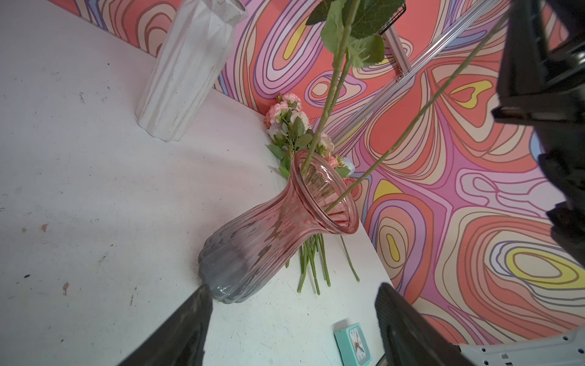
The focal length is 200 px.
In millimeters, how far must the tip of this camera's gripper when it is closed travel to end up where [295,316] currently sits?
318

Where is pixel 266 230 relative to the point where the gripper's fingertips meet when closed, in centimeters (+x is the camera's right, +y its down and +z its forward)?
(-3.1, 0.3, 13.6)

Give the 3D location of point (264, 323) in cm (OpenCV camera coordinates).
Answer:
(-4.6, 20.7, 31.5)

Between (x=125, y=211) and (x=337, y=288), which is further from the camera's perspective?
(x=337, y=288)

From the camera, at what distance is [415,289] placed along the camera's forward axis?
703 millimetres

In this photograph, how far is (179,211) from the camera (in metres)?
0.317

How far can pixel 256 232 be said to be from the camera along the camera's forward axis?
9.28 inches

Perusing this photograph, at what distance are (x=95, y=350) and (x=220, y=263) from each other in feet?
0.408

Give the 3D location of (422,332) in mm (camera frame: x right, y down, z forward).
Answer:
(41, 46, 66)

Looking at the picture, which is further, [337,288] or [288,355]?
[337,288]

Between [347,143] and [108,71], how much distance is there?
0.846 m

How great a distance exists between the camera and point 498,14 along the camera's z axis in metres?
0.676

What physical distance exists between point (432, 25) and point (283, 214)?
893 millimetres

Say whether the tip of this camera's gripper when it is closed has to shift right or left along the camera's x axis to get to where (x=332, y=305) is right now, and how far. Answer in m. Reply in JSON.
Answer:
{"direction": "right", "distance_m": 0.083}

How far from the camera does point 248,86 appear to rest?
2.177 feet

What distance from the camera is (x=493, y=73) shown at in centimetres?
65.8

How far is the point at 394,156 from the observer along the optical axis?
2.694 feet

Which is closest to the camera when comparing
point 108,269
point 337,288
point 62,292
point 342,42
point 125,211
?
point 342,42

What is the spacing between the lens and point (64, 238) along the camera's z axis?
0.707ft

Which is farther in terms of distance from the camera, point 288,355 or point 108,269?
point 288,355

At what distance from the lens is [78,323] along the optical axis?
0.192 meters

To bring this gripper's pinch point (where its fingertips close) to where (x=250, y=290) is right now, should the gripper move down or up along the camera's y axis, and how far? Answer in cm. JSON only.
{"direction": "down", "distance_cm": 8.3}

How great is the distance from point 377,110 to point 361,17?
852mm

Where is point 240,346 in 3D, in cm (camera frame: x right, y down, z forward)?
(-7.3, 20.9, 27.5)

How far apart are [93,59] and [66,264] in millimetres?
340

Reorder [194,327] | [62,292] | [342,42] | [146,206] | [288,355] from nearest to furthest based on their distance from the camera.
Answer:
1. [194,327]
2. [342,42]
3. [62,292]
4. [146,206]
5. [288,355]

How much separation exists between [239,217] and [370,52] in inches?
9.14
